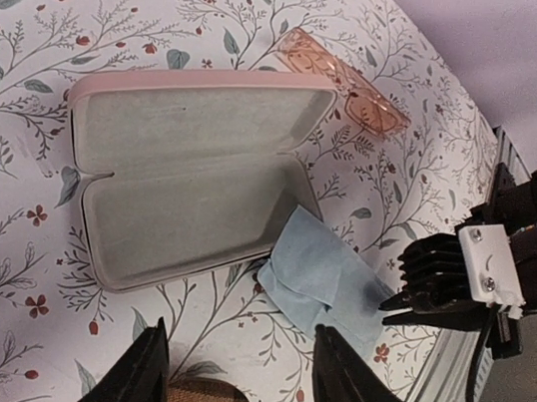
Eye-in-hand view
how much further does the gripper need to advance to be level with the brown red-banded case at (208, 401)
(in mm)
22
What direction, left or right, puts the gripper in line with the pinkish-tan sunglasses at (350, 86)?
right
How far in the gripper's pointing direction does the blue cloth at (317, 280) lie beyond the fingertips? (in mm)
111
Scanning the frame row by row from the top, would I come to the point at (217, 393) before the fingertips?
No.
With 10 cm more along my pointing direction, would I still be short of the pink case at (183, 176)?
Yes.
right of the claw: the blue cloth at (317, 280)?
Yes.
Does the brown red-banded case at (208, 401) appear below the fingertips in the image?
Yes.
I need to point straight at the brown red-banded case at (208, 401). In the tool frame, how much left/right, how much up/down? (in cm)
left: 1.7 and down: 8.8
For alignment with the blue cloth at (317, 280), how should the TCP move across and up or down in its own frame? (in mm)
right: 55 and down: 82
